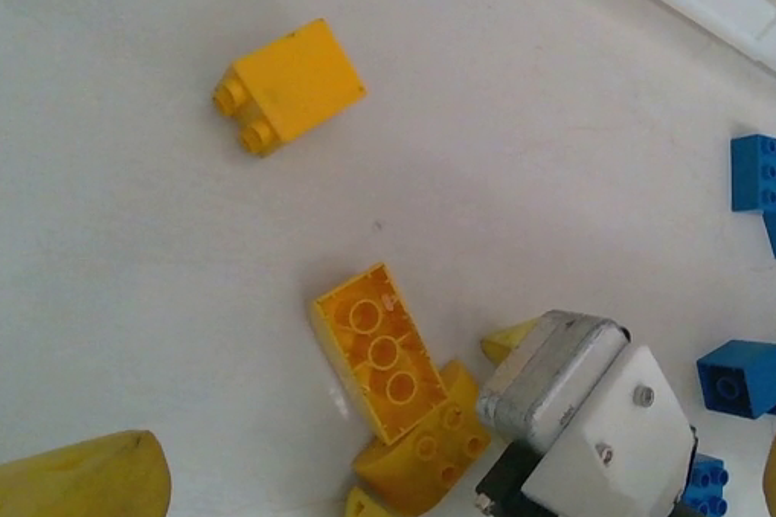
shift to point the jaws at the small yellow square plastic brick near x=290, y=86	2.3 inches left, 1.2 inches up
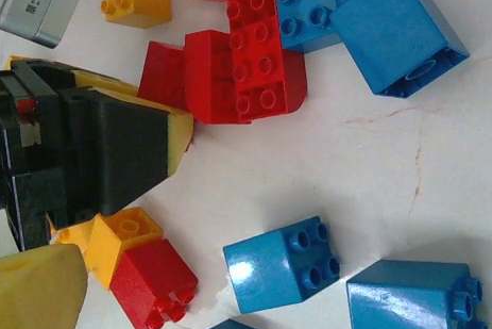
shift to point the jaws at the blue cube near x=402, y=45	1.5 inches right, 1.1 inches up
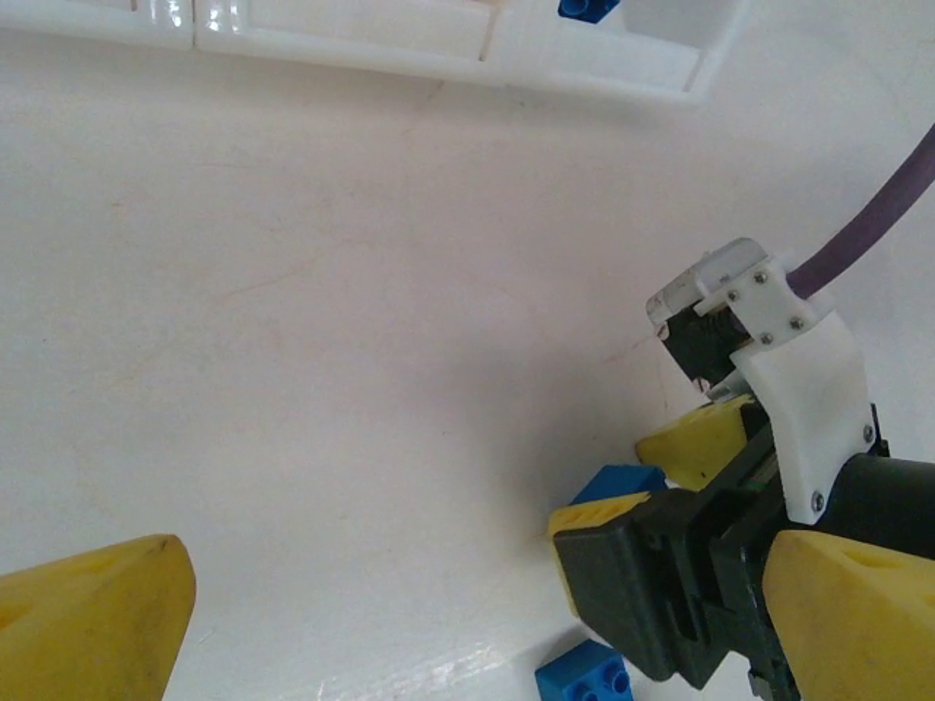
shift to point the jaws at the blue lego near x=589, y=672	1.8 inches right, 5.5 inches down
